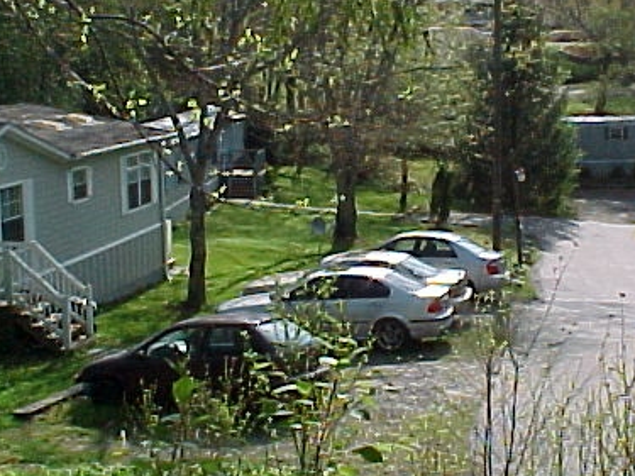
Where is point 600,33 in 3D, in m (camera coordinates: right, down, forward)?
(15.05, -10.90, 67.32)

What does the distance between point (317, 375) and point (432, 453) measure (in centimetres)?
200

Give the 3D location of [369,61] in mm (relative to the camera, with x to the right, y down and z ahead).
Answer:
(1059, -3551, 25568)

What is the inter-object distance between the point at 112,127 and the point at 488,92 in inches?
742

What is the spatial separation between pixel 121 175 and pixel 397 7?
1911 centimetres

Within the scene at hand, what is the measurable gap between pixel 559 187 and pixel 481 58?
17.1ft

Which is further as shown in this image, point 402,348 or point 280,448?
point 402,348

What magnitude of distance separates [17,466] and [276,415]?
8.10 meters

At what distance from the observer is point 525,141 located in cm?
4224

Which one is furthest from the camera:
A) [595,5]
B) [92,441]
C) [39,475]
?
[595,5]

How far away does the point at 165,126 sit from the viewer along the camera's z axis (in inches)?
1072

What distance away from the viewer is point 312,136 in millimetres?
29599

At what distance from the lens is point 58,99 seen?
3335 centimetres

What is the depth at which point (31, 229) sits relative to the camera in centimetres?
2181

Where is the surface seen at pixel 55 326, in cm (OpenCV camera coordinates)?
(-405, 136, 1976)

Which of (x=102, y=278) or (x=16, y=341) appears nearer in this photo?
(x=16, y=341)

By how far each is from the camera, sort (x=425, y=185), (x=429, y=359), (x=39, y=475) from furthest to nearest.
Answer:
1. (x=425, y=185)
2. (x=429, y=359)
3. (x=39, y=475)

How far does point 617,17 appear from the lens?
65.5 metres

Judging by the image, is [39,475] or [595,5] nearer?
[39,475]

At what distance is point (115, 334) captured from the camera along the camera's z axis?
21109 millimetres

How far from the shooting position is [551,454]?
8593 millimetres

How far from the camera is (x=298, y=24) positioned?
8.07 m

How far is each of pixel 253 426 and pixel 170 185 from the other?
30827 millimetres
